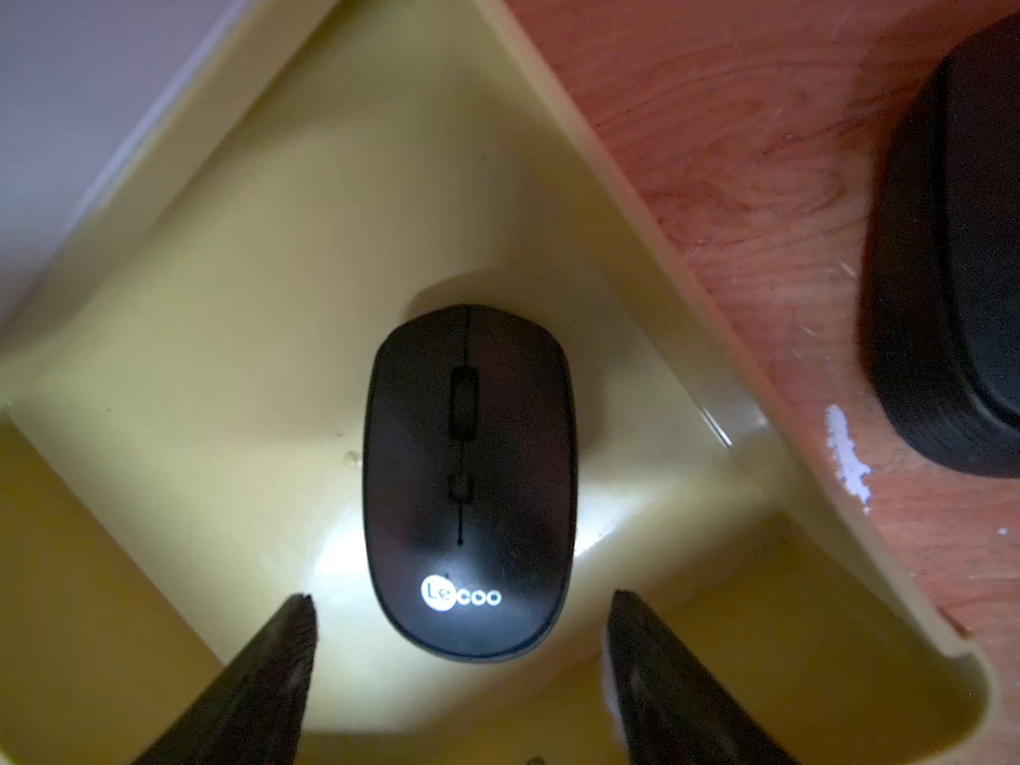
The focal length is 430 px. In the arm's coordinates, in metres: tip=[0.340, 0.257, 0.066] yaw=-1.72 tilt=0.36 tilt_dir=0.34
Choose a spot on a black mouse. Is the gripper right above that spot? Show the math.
Black mouse: at (470, 482)
Where the gripper would land: (476, 592)
Error right in the picture ≈ -0.002 m
Error up in the picture ≈ 0.024 m
Picture right, in the arm's axes = (cos(yaw), sin(yaw)) = (cos(-1.72), sin(-1.72)) = (-0.149, -0.989)
Picture up, in the arm's axes = (-sin(yaw), cos(yaw)) = (0.989, -0.149)
Move = error right × picture right + error up × picture up = -0.002 × (-0.149, -0.989) + 0.024 × (0.989, -0.149) = (0.024, -0.002) m
New position = tip + move = (0.340, 0.257) + (0.024, -0.002) = (0.364, 0.255) m
Distance to move = √(0.024² + (-0.002)²) = 0.024 m
Lined up (within 0.02 m)? 0.024 ≥ 0.02, so no
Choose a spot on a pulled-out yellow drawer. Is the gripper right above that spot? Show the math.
Pulled-out yellow drawer: at (183, 409)
Where the gripper would land: (476, 592)
Error right in the picture ≈ -0.109 m
Error up in the picture ≈ 0.030 m
Picture right, in the arm's axes = (cos(yaw), sin(yaw)) = (cos(-1.72), sin(-1.72)) = (-0.149, -0.989)
Picture up, in the arm's axes = (-sin(yaw), cos(yaw)) = (0.989, -0.149)
Move = error right × picture right + error up × picture up = -0.109 × (-0.149, -0.989) + 0.030 × (0.989, -0.149) = (0.046, 0.103) m
New position = tip + move = (0.340, 0.257) + (0.046, 0.103) = (0.386, 0.360) m
Distance to move = √(0.046² + 0.103²) = 0.113 m
Lined up (within 0.02 m)? 0.113 ≥ 0.02, so no
